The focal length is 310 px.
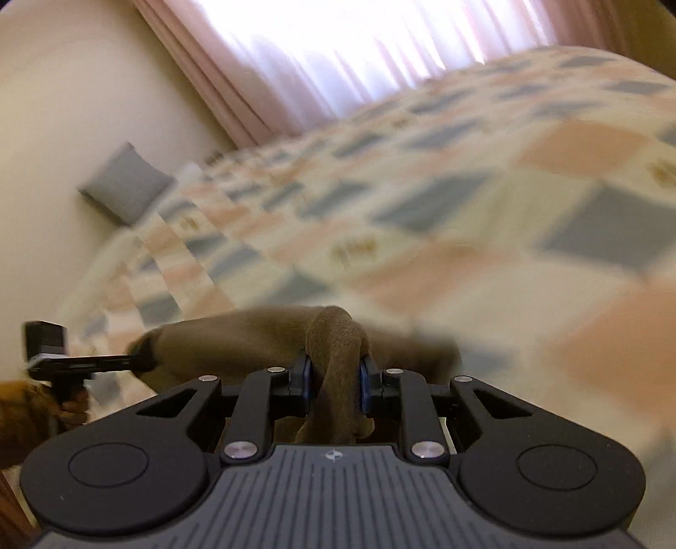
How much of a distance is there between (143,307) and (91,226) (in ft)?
3.049

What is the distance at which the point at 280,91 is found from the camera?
173.7 cm

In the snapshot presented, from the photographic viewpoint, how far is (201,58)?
1.655m

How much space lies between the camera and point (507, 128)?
430 mm

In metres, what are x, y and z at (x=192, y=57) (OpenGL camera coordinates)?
(-1.084, 1.696, -1.666)

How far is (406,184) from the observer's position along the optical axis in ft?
1.755

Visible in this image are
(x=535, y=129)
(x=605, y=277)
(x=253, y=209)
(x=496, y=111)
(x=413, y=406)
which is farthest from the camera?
(x=253, y=209)

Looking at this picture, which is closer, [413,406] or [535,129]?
[413,406]

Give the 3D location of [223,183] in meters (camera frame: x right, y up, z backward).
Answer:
(-0.479, 0.435, -1.186)

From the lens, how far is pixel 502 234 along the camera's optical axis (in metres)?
0.327

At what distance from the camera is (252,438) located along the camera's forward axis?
6.2 cm

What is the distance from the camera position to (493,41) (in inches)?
45.45

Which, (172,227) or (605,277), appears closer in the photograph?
(605,277)

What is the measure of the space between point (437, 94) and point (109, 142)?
1.924 meters

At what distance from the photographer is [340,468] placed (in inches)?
2.14

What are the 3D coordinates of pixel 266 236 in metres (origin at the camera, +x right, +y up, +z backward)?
(-0.174, 0.126, -0.726)

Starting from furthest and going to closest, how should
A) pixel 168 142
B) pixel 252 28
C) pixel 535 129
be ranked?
pixel 168 142 > pixel 252 28 > pixel 535 129

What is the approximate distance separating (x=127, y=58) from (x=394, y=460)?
2737mm

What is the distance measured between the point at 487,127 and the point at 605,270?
0.410m

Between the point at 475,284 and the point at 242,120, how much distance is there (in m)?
2.168

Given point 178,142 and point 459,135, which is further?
point 178,142

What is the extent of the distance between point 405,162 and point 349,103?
4.635ft

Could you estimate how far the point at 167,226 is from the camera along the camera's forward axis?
100.6 centimetres
